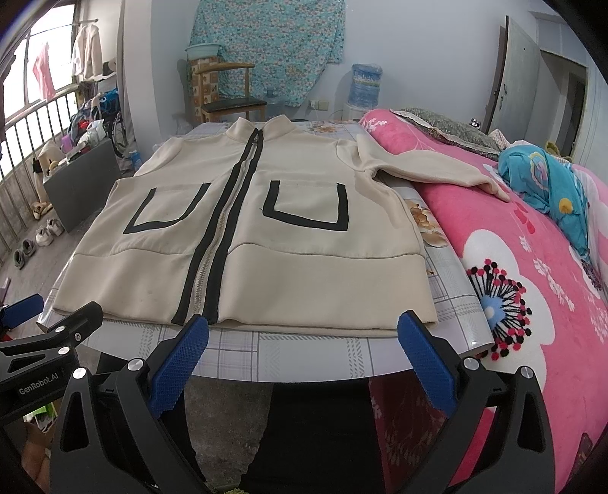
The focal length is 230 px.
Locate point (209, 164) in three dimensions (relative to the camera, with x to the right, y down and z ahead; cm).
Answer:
(-18.8, -17.8, 42.9)

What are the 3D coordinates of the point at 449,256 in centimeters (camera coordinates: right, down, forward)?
(19.4, 0.7, 26.4)

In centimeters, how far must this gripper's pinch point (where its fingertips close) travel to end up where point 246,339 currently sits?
9.2

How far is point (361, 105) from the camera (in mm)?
1653

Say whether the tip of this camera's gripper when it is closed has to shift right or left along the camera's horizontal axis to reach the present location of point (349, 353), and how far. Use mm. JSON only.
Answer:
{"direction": "right", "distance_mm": 42}

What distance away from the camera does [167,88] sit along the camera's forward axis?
1.308m

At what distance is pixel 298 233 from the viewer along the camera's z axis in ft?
0.972

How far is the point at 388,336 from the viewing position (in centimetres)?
20.5

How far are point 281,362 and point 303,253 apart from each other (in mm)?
128

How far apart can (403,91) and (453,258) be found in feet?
6.960

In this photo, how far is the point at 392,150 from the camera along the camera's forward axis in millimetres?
558

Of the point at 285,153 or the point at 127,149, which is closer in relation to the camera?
the point at 285,153

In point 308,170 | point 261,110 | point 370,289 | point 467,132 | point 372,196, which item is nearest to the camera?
point 370,289

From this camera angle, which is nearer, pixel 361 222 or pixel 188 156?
pixel 361 222

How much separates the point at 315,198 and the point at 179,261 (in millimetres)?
219

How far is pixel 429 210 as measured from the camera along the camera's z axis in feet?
1.141

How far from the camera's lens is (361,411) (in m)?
0.223

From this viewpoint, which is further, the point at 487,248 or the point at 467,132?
the point at 467,132

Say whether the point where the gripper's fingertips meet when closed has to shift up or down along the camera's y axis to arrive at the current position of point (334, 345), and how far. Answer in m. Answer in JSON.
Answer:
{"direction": "down", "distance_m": 0.049}

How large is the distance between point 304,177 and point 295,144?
16.6 centimetres

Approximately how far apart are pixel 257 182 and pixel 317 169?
12.7cm

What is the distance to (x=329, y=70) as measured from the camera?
157.9cm

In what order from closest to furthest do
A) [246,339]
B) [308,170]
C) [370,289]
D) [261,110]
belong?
[246,339]
[370,289]
[308,170]
[261,110]

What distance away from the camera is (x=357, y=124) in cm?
70.6

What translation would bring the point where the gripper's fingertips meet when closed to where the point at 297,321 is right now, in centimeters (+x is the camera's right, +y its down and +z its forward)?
(-0.5, 2.6, 7.6)

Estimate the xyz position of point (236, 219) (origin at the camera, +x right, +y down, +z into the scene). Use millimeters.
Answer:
(-87, -43, 308)

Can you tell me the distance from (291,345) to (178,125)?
7.036ft
